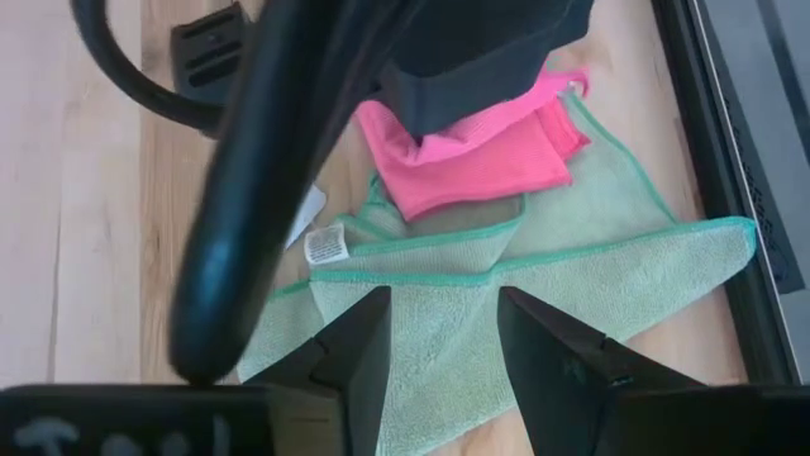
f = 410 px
- end effector approach distance the green towel seen at 586,242 (cm): 17
- tool-frame planar end effector move to the cloth seen at 494,158 (cm): right 5 / up 0
- the paper tag seen at 324,242 distance from fingertips (cm): 14
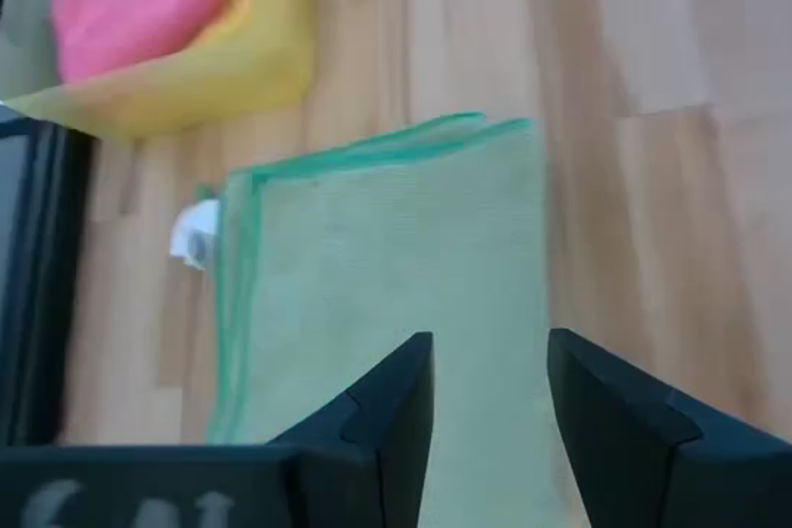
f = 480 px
- end effector approach distance the small white tag seen at 197,220 (cm): 19
- the green towel seen at 383,229 distance from fingertips (cm): 17
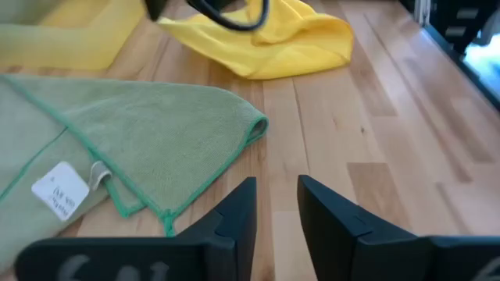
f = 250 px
- end effector approach distance the yellow towel seen at 301,45 (cm): 36
- the white tag seen at 61,188 distance from fingertips (cm): 22
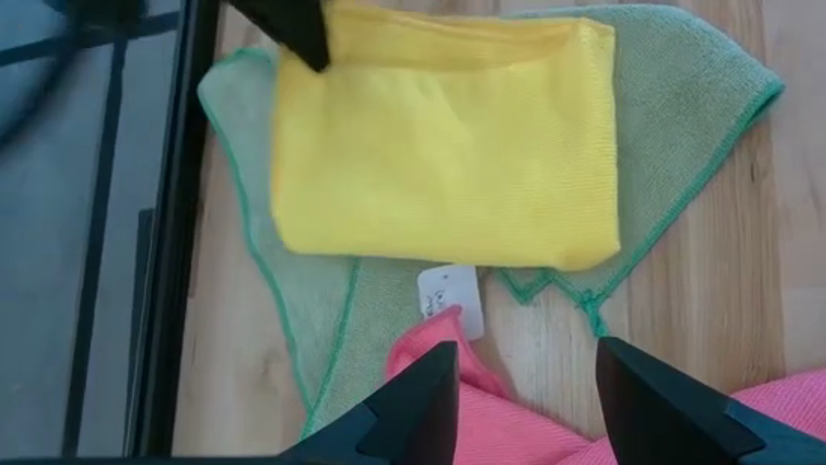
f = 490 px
- end effector approach distance the white tag seen at 450,280 (cm): 18
- the green towel seen at 697,89 distance from fingertips (cm): 23
